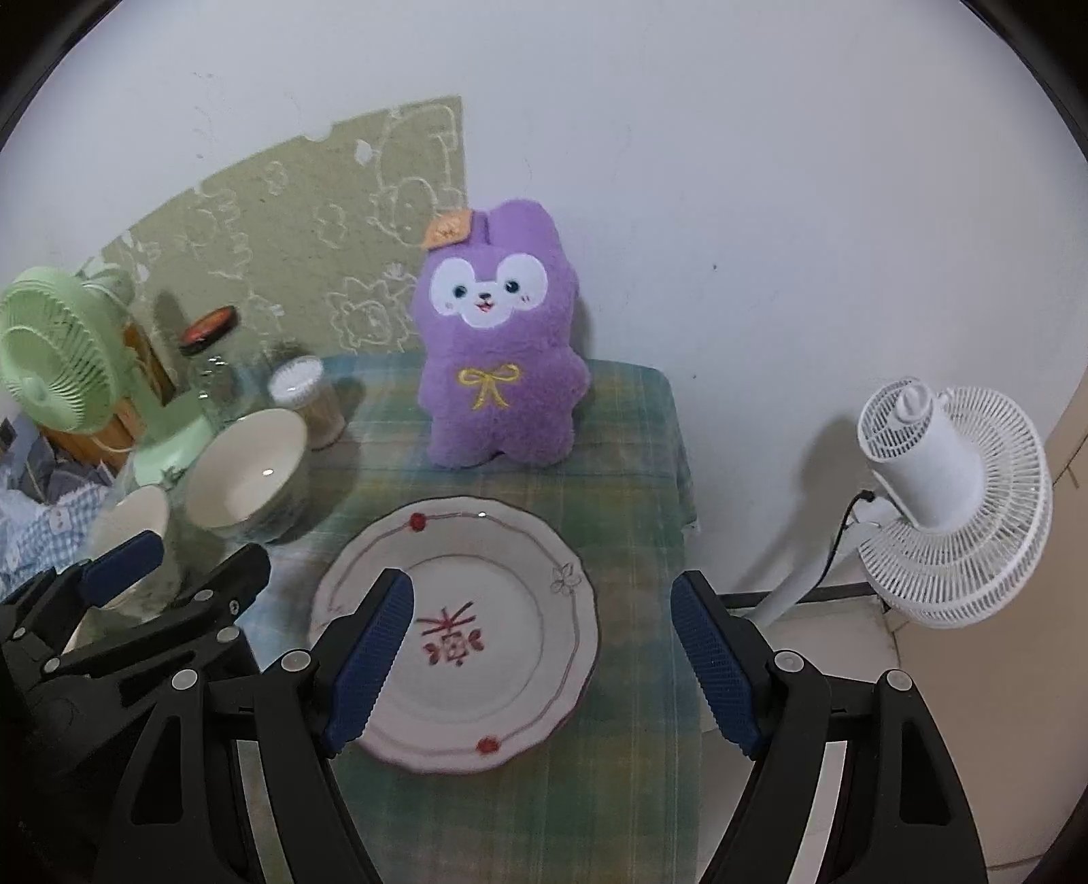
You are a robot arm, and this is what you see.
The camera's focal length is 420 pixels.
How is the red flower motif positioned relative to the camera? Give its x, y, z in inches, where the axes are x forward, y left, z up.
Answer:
(10.7, 3.3, -1.5)
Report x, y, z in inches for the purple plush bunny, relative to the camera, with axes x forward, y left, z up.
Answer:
(11.5, 1.3, 3.1)
